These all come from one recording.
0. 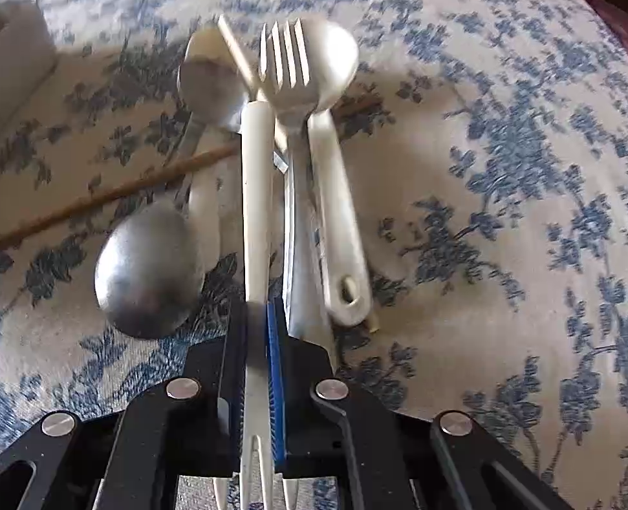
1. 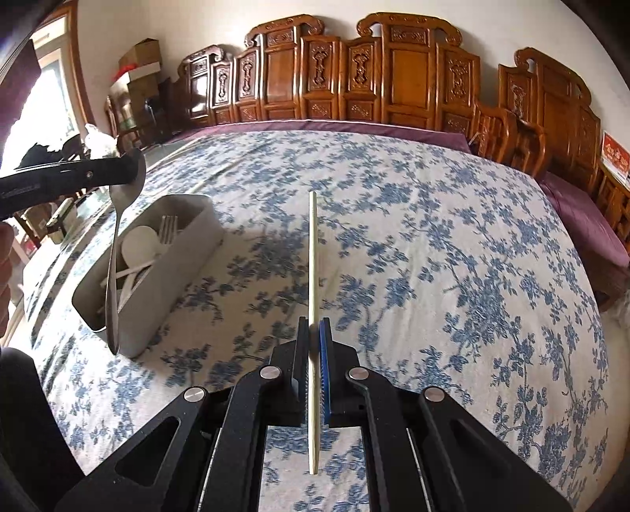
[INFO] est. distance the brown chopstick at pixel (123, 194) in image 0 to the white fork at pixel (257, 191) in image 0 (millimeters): 73
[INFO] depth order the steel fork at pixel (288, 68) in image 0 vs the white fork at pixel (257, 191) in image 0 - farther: steel fork
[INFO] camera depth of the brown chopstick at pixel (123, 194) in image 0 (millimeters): 163
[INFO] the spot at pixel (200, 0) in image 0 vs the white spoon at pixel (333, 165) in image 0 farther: spot at pixel (200, 0) in image 0
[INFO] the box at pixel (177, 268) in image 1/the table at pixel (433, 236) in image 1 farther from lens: table
